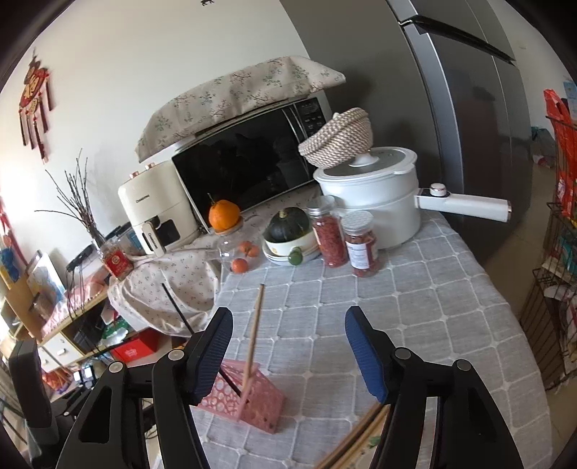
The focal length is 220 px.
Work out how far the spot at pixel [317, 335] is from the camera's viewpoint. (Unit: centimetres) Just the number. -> 35.3
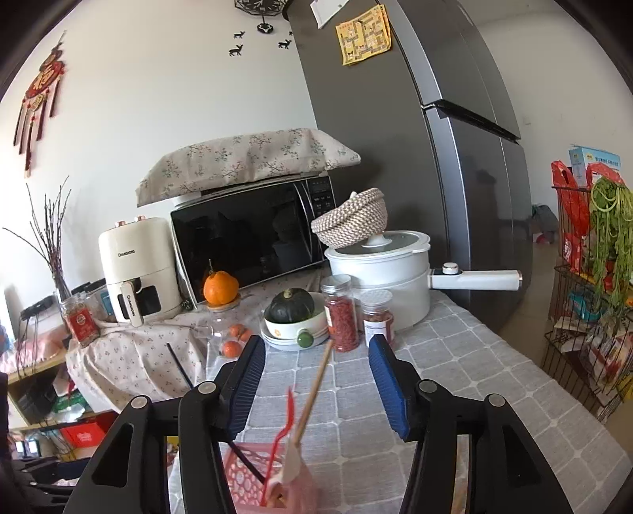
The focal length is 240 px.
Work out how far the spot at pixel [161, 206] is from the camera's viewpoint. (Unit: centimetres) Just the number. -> 72.0
